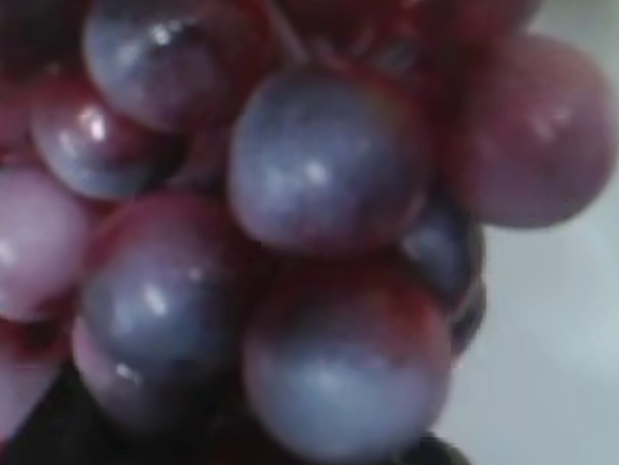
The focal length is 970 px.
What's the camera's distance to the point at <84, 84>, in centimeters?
It's roughly 9.4 cm from the lens.
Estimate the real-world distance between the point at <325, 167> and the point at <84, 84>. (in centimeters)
Approximately 2.8 cm.
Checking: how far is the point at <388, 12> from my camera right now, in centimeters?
Roughly 10.2 cm from the viewpoint.
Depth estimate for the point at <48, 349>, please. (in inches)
About 4.5 in.
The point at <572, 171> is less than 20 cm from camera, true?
Yes.
